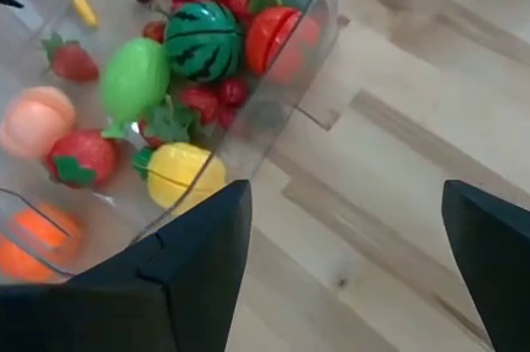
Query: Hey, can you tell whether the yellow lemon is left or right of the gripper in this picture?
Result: left
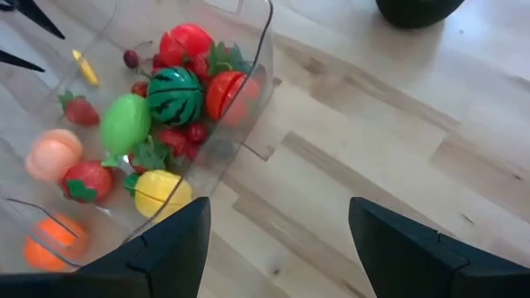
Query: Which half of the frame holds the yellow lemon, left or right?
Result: left
